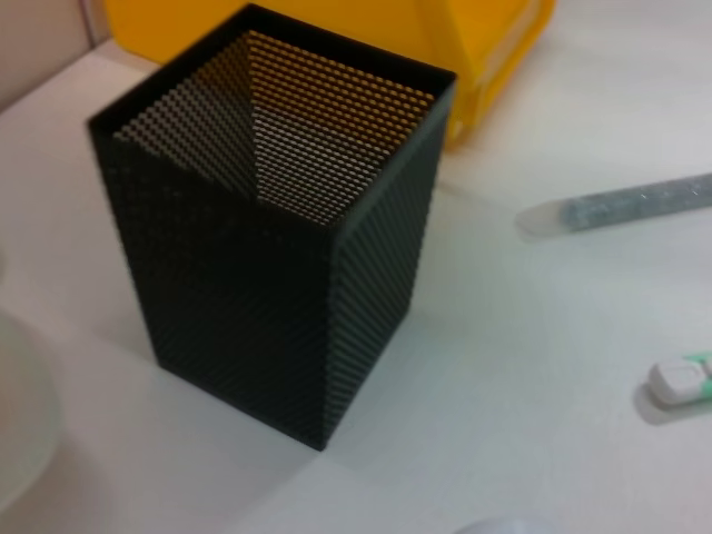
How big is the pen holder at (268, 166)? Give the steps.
Physical size: about 12.6 cm
Opposite edges: (191, 382), (313, 27)
Size in the image = sqrt((313 - 191)^2 + (382 - 27)^2) = 375 px
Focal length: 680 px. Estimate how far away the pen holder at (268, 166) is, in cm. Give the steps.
Distance = focal length * physical size / size in the image = 680 * 12.6 / 375 = 22.8 cm
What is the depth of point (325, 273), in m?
0.158
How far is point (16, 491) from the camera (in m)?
0.170
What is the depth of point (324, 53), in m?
0.204
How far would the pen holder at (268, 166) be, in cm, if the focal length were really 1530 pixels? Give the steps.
Distance = focal length * physical size / size in the image = 1530 * 12.6 / 375 = 51.4 cm
